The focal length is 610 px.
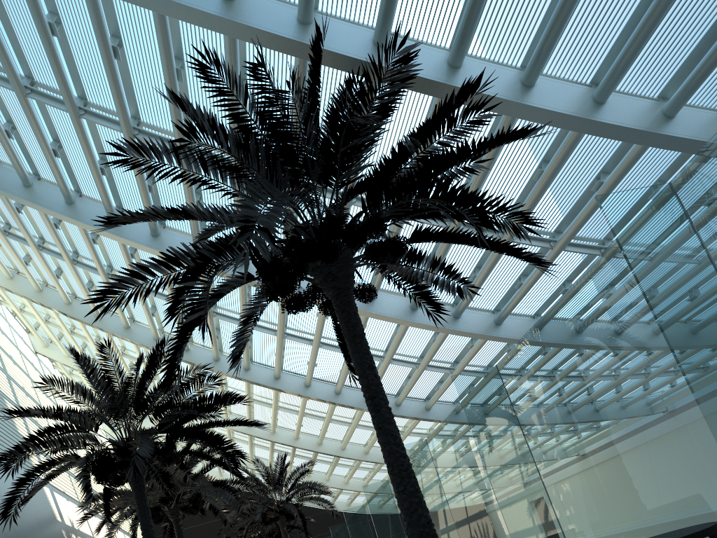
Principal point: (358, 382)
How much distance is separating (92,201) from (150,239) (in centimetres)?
164

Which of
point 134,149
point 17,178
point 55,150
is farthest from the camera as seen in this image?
point 17,178

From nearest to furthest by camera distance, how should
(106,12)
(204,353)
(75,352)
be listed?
1. (106,12)
2. (75,352)
3. (204,353)

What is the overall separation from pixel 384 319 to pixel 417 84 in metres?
6.15

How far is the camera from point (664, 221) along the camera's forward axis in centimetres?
349

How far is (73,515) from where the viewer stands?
16.7m

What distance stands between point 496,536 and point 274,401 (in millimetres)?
14329

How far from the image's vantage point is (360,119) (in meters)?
4.88

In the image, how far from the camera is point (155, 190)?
12.1 meters

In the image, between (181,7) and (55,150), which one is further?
(55,150)

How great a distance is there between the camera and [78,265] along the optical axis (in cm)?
1588

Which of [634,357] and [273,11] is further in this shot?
[273,11]

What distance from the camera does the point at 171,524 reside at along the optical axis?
18.1 meters

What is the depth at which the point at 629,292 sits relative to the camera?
413 centimetres

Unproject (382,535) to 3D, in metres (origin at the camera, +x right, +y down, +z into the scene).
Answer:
(0.44, 2.78, 11.09)

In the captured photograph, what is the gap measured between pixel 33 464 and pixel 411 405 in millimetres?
10559

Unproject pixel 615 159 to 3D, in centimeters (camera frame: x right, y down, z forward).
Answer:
(385, -335, 915)

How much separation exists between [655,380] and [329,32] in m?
5.95

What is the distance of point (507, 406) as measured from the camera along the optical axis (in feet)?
19.9

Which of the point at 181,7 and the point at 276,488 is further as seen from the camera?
the point at 276,488

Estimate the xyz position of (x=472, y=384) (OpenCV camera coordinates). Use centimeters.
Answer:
(114, 2, 610)

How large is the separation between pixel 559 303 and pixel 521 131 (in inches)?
78.5

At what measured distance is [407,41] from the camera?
7635mm
